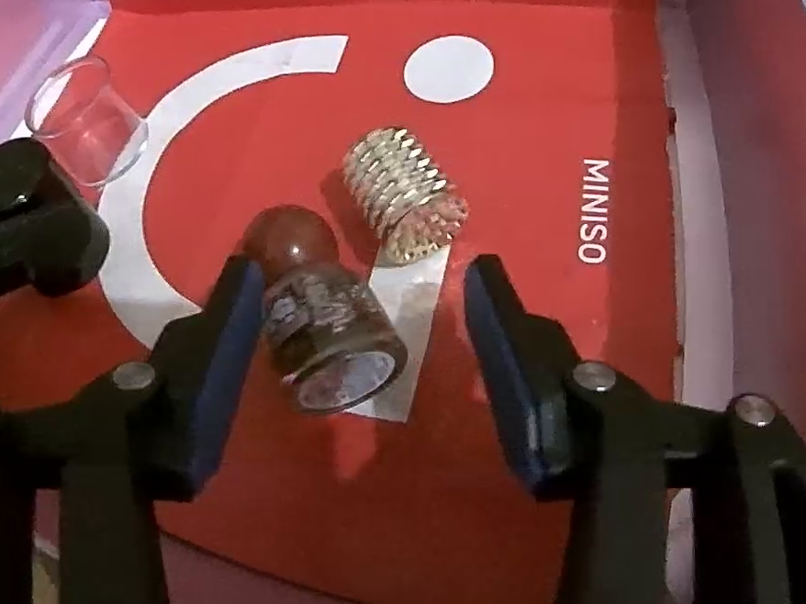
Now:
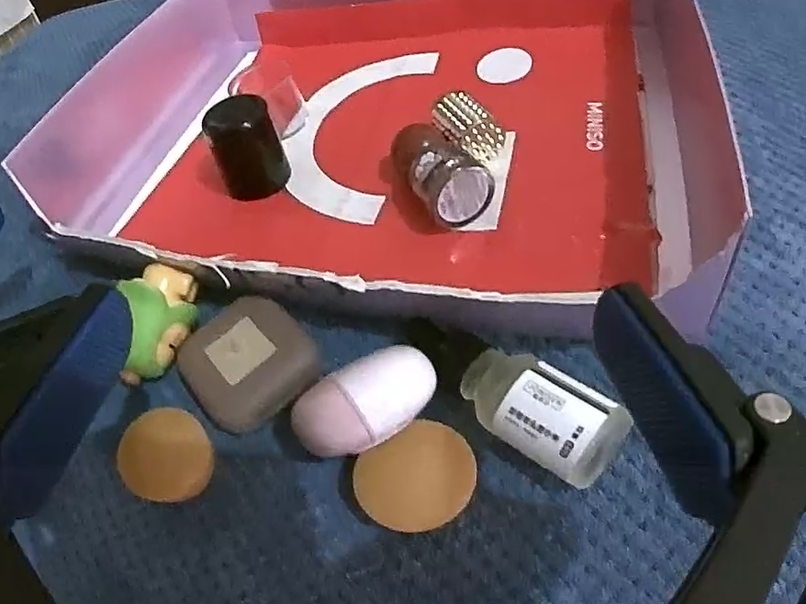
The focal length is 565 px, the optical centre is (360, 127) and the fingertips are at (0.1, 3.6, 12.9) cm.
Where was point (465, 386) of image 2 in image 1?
out of view
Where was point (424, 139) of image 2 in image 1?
[295, 241]
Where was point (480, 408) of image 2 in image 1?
out of view
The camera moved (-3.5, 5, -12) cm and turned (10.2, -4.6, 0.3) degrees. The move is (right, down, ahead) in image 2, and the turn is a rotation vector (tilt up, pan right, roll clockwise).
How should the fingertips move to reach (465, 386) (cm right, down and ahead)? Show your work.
Match in image 1: out of view, so can't triangulate
Estimated depth ≈ 16.5 cm
Right of the camera ≈ 3.4 cm
Down from the camera ≈ 8.3 cm
From the fingertips = (right, down, depth) - fingertips = (3.4, 8.3, 16.5) - (0.1, 3.6, 12.9) = (3.3, 4.7, 3.6) cm
Would closing now pinch that exact spot? no
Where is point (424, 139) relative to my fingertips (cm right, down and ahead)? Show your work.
Match in image 1: (295, 241)
Lens distortion: small
Corrected for the turn = (295, 241) rotated by (-10.2, 4.6, -0.3) degrees = (339, 350)
Shift in y = 350 - 139 = 211 px
Pixels from centre = 350 - 127 = 223 px
Depth = (focal length × move down - pixels from centre × move ahead) / shift = (565 × 5 - 223 × (-12)) / 211 = (2825 - (-2676)) / 211 = 5501 / 211 = 26.1 cm
Right of the camera = (x - centre x) × depth / focal length = (424 - 360) × 26.1 / 565 = 3.0 cm
Down from the camera = (y - centre y) × depth / focal length = (139 - 127) × 26.1 / 565 = 0.6 cm
From the fingertips = (right, down, depth) - fingertips = (3.0, 0.6, 26.1) - (0.1, 3.6, 12.9) = (2.9, -3.0, 13.2) cm
Would closing now pinch that exact spot? no
